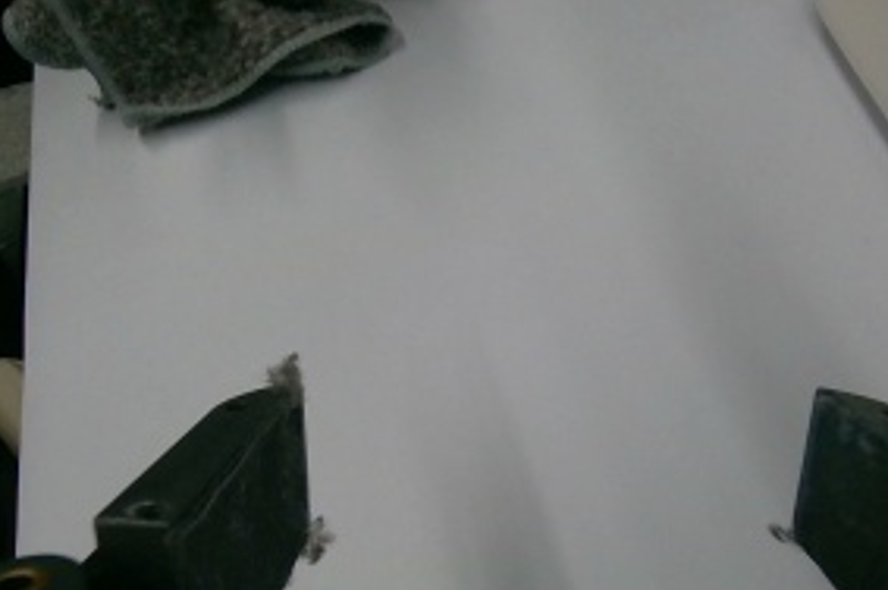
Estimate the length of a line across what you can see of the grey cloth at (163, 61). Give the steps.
Real size ~ 14.0 cm
Edge pixels: (32, 61), (374, 61)
Size in pixels = 374 - 32 = 342 px
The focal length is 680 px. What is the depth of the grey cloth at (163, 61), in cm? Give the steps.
Distance from the camera = focal length * real size / size in pixels = 680 * 14.0 / 342 = 27.8 cm
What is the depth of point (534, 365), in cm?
21.4
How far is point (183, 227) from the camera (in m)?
0.27
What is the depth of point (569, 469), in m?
0.20
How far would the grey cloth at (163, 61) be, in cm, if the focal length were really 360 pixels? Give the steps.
Distance from the camera = focal length * real size / size in pixels = 360 * 14.0 / 342 = 14.7 cm
